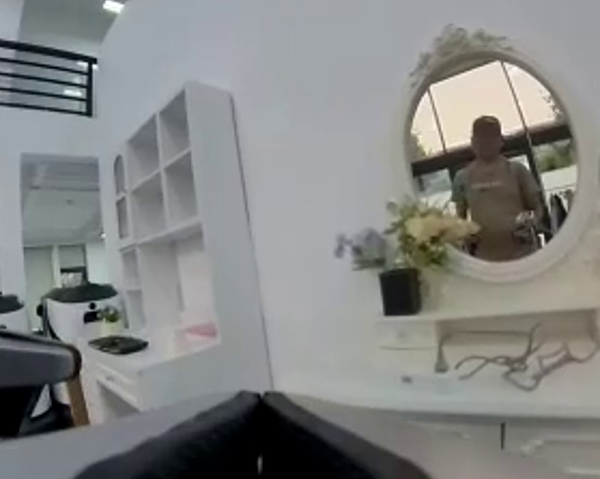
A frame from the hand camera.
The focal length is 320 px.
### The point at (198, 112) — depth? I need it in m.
Somewhere near 1.349 m.

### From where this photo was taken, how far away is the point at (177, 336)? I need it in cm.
Roughly 123.0 cm from the viewpoint.

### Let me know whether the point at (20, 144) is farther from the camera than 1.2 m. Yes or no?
Yes.

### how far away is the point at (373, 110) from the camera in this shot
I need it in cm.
About 103.2 cm from the camera.

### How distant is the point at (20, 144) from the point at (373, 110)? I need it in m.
About 3.098 m.

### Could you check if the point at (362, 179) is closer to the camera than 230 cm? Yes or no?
Yes.

